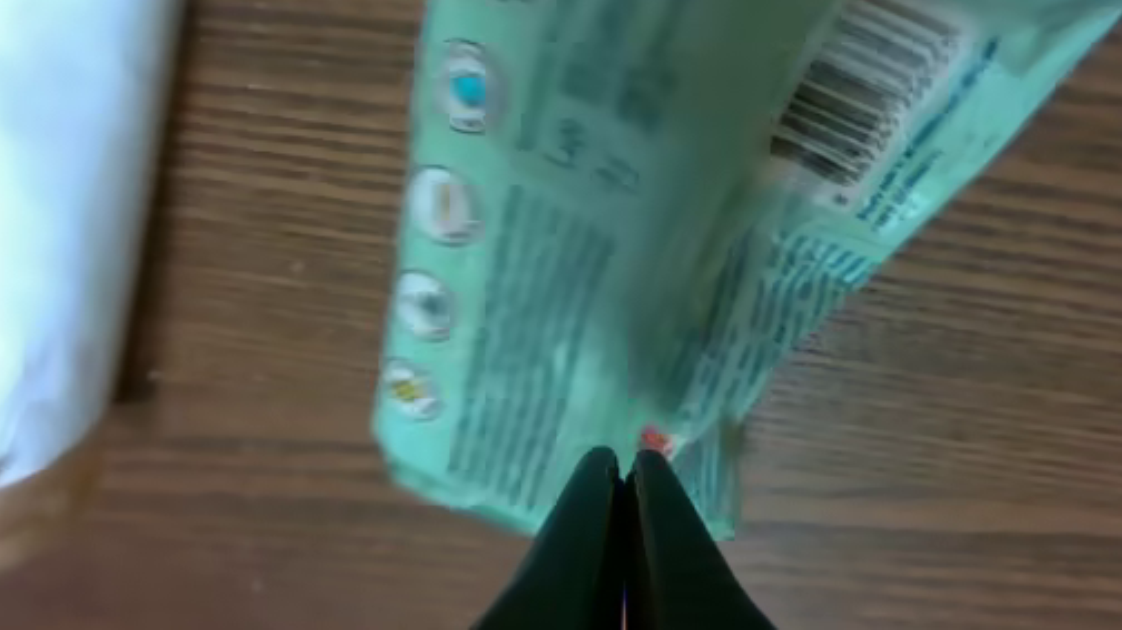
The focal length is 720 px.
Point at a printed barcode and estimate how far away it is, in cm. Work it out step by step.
Position in the image: (882, 65)
Edges: (820, 178), (917, 3)
Apparent span = √((917 − 820)² + (178 − 3)²) = 200 px
Real span ≈ 2.7 cm
Distance = focal length × real span / apparent span = 720 × 2.7 / 200 = 9.7 cm
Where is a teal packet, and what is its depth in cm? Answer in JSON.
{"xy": [744, 47], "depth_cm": 9.8}
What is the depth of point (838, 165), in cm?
10.6
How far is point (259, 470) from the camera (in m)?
0.18
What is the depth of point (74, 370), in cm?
13.4
